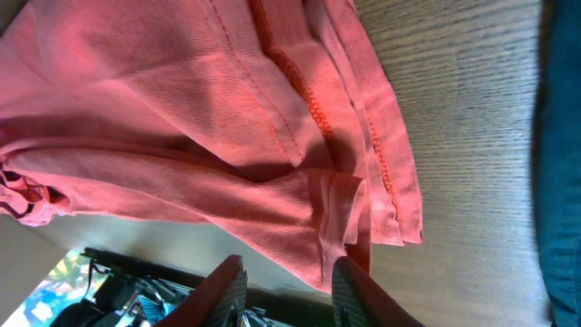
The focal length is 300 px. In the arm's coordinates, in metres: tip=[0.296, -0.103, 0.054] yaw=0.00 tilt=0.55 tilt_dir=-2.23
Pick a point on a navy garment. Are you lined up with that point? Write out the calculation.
Navy garment: pixel (557, 178)
Where the gripper would land: (323, 178)
Offset right in the image ~ 0.077 m
Offset up in the image ~ 0.015 m
Image right, in the arm's axes = (cos(yaw), sin(yaw)) = (cos(0.00), sin(0.00)) = (1.000, 0.000)
Image up, in the arm's axes = (-sin(yaw), cos(yaw)) = (0.000, 1.000)
Move = offset right * image right + offset up * image up = 0.077 * (1.000, 0.000) + 0.015 * (0.000, 1.000) = (0.077, 0.015) m
Goal = tip + move = (0.296, -0.103) + (0.077, 0.015) = (0.373, -0.088) m
Distance to move = sqrt(0.077**2 + 0.015**2) = 0.078 m
Lined up (within 0.02 m)? 0.078 >= 0.02, so no
